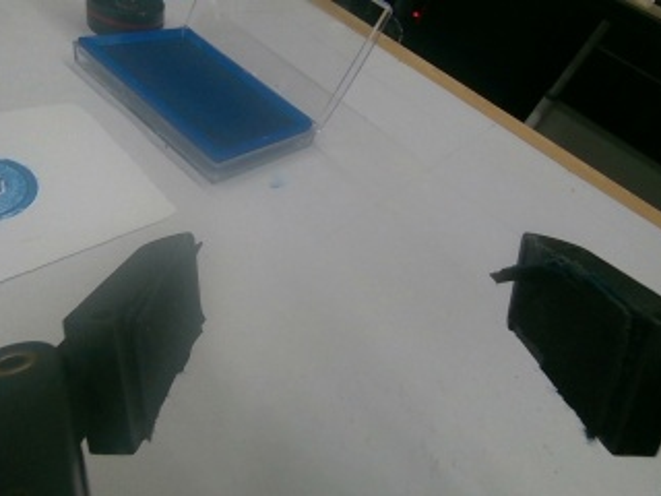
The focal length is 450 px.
The point at (626, 443) — depth?

2.9 inches.

The point at (389, 98) — depth?

15.6 inches.

The point at (124, 195) — depth?

8.6 inches.

